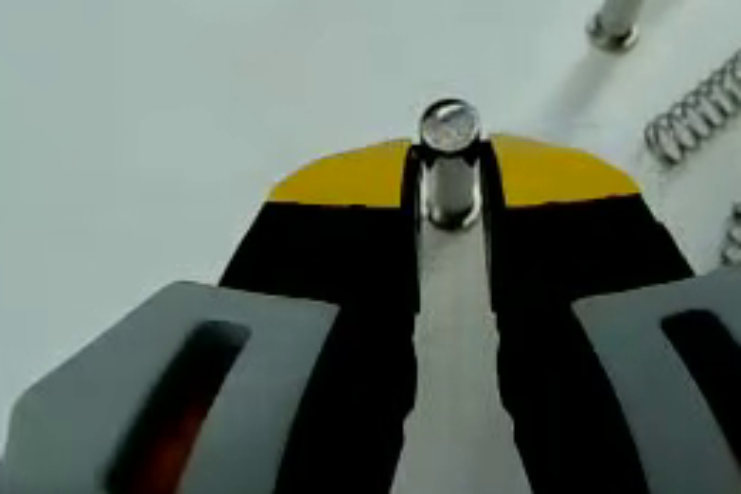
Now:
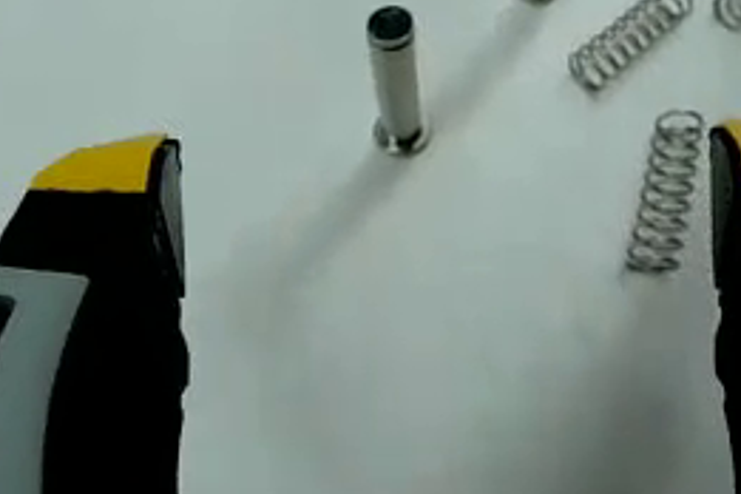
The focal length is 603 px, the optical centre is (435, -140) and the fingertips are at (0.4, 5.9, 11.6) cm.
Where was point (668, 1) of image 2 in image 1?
out of view
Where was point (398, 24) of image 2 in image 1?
[459, 117]
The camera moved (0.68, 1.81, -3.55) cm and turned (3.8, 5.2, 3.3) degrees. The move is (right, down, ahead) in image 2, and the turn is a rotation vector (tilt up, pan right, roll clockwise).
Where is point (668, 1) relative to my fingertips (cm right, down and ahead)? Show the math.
Same point in image 1: out of view, so can't triangulate
Depth by eye ≈ 21.4 cm
Right of the camera ≈ 8.9 cm
Down from the camera ≈ 5.4 cm
Offset = (right, down, depth) − fingertips = (8.9, 5.4, 21.4) − (0.4, 5.9, 11.6) = (8.5, -0.5, 9.8) cm
Between the fingers? no
